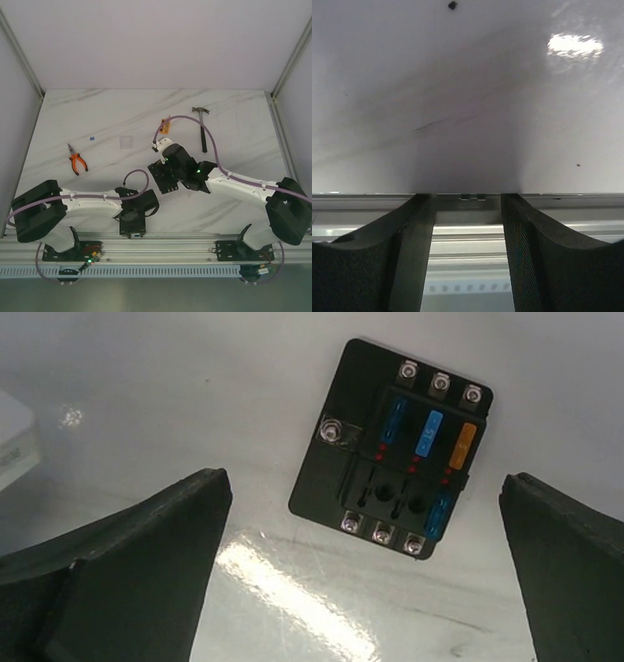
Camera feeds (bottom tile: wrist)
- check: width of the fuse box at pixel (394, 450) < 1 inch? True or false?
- false
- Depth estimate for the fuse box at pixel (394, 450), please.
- ~21.1 centimeters
